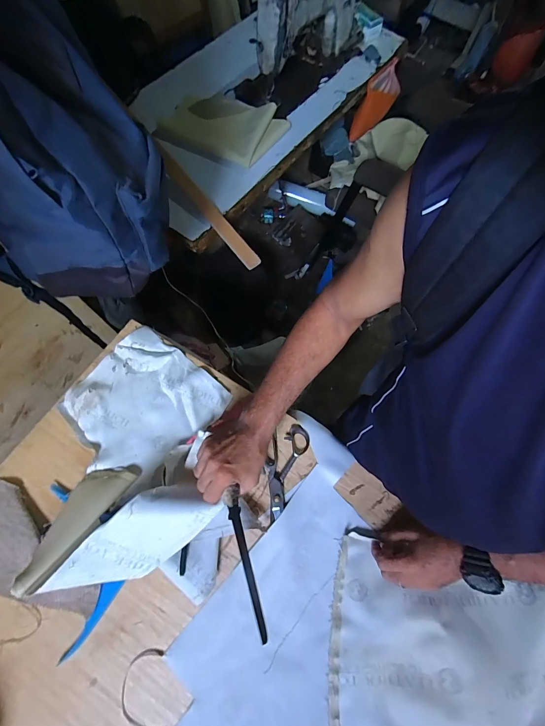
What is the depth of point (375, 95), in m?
1.141
